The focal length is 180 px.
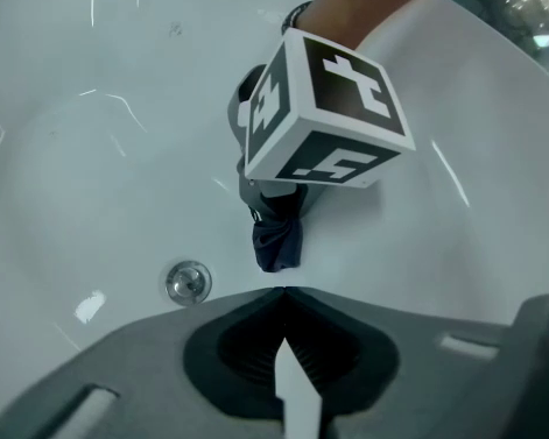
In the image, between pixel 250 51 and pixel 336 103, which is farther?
pixel 250 51

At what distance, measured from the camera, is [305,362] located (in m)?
0.092

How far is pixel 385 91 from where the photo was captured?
71mm

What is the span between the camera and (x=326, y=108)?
0.193 feet

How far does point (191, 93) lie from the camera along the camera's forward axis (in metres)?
0.257

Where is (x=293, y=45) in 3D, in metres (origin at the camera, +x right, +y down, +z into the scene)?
(0.008, -0.083, 0.061)

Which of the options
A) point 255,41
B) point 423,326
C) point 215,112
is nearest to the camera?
point 423,326

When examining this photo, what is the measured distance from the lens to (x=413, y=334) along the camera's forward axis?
0.157ft

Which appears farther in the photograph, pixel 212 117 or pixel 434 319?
pixel 212 117

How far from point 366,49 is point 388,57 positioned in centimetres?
2.7

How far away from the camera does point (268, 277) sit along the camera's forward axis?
0.280 m

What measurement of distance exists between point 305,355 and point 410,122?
0.231m

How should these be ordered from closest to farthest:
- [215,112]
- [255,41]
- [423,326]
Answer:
[423,326] < [255,41] < [215,112]

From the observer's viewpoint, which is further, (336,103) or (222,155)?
(222,155)

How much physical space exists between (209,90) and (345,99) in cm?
28.2

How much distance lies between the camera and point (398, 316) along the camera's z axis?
6.1 cm

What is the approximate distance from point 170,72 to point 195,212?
283mm

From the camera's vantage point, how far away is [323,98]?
5.9 centimetres

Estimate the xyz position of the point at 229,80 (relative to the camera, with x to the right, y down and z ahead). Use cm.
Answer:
(-7.4, -21.2, 22.1)

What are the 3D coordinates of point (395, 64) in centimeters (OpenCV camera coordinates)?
(12.7, -16.2, 12.0)

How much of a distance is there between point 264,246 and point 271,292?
0.125 metres

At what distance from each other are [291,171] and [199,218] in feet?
0.827

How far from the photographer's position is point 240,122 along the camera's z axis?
12.7 centimetres
